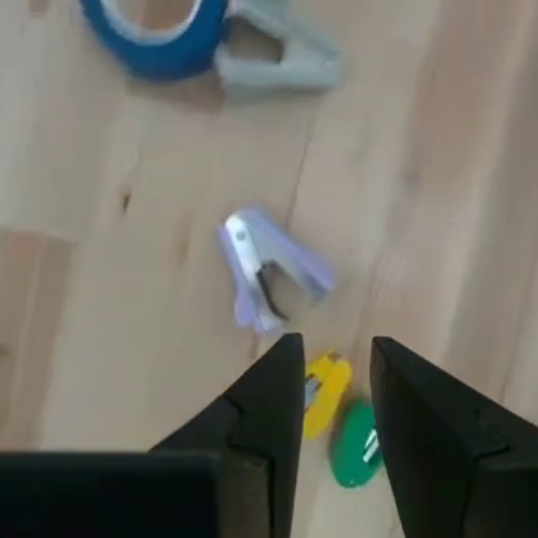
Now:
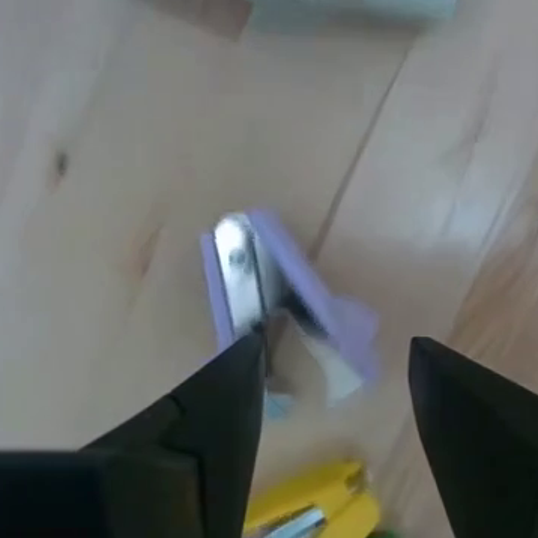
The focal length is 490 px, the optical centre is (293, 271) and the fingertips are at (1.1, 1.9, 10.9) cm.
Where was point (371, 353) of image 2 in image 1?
[330, 281]
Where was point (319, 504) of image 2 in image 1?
[316, 373]
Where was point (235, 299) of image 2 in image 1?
[243, 260]
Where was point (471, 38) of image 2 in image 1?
[351, 93]
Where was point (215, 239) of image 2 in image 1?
[227, 228]
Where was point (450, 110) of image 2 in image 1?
[348, 135]
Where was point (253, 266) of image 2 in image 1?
[252, 238]
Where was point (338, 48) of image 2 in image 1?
[278, 109]
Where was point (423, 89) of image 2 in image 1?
[330, 125]
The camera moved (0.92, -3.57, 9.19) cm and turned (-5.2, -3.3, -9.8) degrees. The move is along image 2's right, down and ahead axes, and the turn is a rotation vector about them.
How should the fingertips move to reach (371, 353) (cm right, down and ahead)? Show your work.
Match in image 1: (330, 281)
Lens distortion: small
With the camera's turn undone = (330, 281) rotated by (5.2, 3.3, 9.8) degrees = (360, 245)
Shift in y = 245 − 353 = -108 px
Pixels from centre = 245 − 271 = -26 px
Depth = (focal length × move down − pixels from centre × move ahead) / shift = (490 × (-3.57) − (-26) × 9.19) / (-108) = (-1749.3 − (-238.94)) / (-108) = -1510.36 / (-108) = 14.0 cm
Right of the camera = (x − centre x) × depth / focal length = (371 − 293) × 14.0 / 490 = 2.2 cm
Down from the camera = (y − centre y) × depth / focal length = (353 − 271) × 14.0 / 490 = 2.3 cm
From the fingertips = (right, down, depth) − fingertips = (2.2, 2.3, 14.0) − (1.1, 1.9, 10.9) = (1.1, 0.4, 3.1) cm
Between the fingers? no
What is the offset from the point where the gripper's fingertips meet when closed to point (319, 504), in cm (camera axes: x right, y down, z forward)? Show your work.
Match in image 1: (316, 373)
Lens distortion: small
With the camera's turn undone = (316, 373) rotated by (5.2, 3.3, 9.8) degrees = (330, 333)
Shift in y = 333 − 504 = -171 px
Pixels from centre = 333 − 271 = 62 px
Depth = (focal length × move down − pixels from centre × move ahead) / shift = (490 × (-3.57) − 62 × 9.19) / (-171) = (-1749.3 − 569.78) / (-171) = -2319.08 / (-171) = 13.6 cm
Right of the camera = (x − centre x) × depth / focal length = (319 − 293) × 13.6 / 490 = 0.7 cm
Down from the camera = (y − centre y) × depth / focal length = (504 − 271) × 13.6 / 490 = 6.5 cm
From the fingertips = (right, down, depth) − fingertips = (0.7, 6.5, 13.6) − (1.1, 1.9, 10.9) = (-0.4, 4.6, 2.7) cm
Between the fingers? no
